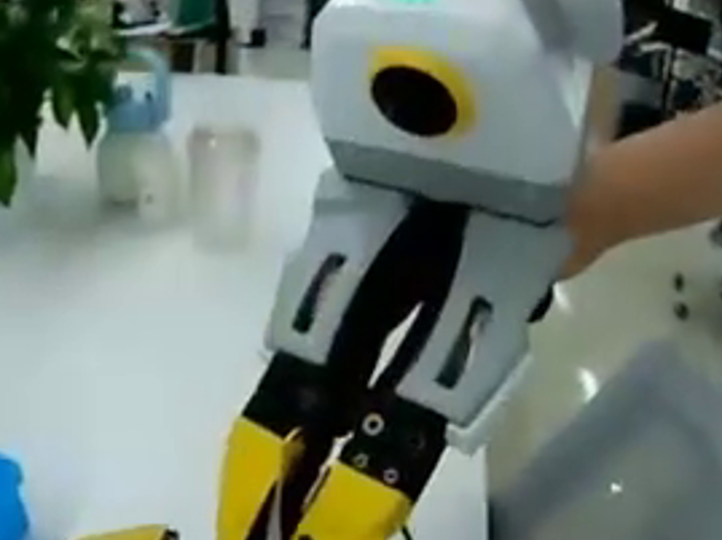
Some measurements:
At what distance from the camera does the point at [685, 302] appear? Report lengths in centimetres. Leave out the unit.

249.5

Find the depth of the white table at [28, 337]. Report lengths in centimetres. Leave out the unit.

45.2

How far is the point at [425, 151] from me, looking through this camera? Report lengths in centimetres. Leave out the unit.

14.7

is the point at [111, 401] further away than 60 centimeters from cam

no

Compare the depth of the point at [173, 447] and the point at [546, 20]; which is closer to the camera?

point at [546, 20]

Which is closest to the camera between the point at [267, 509] and the point at [210, 517]?

point at [267, 509]

In the actual world, the point at [173, 447] is how far from the white table at [28, 337]? Report lengths in centimetres. Leave out the unit.

19.6

